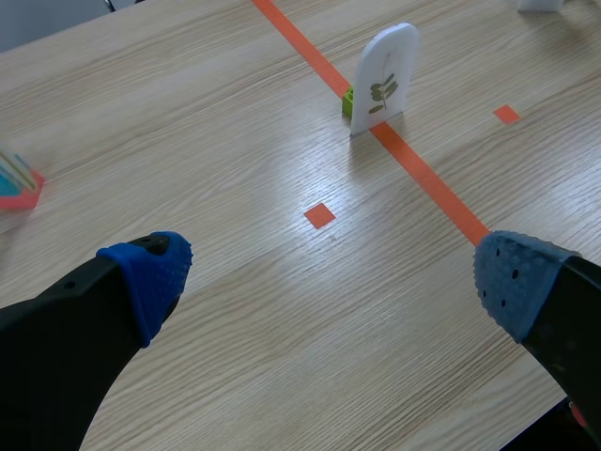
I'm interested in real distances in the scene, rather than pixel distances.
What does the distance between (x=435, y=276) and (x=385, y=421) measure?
112 millimetres

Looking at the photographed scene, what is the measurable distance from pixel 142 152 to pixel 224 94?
10.3 cm

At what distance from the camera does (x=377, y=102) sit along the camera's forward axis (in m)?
0.332

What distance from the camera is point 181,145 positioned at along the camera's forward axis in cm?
35.5

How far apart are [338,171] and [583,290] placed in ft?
0.883

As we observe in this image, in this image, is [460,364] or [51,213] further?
[51,213]

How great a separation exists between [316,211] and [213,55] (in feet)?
0.753

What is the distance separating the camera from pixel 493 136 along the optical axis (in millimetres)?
344

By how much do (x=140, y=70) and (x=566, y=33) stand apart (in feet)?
1.540

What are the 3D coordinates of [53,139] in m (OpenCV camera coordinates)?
(-0.250, -0.094, 0.366)

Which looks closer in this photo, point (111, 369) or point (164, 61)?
point (111, 369)

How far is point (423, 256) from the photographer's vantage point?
29.5 centimetres

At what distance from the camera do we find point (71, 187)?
13.39 inches

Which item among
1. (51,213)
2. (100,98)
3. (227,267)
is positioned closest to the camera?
(227,267)

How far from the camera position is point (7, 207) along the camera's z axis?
1.077 ft

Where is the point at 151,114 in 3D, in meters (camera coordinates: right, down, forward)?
(-0.155, -0.121, 0.374)

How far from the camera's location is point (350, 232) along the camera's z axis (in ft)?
1.006

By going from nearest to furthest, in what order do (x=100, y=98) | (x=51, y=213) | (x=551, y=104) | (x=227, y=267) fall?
(x=227, y=267) → (x=51, y=213) → (x=551, y=104) → (x=100, y=98)

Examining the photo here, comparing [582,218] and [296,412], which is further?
[582,218]

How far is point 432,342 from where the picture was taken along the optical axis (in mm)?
266

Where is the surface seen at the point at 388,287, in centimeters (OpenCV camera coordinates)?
(6.5, 4.2, 28.5)

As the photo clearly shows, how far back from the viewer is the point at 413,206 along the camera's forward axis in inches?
12.39

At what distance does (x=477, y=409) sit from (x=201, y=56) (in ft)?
1.386
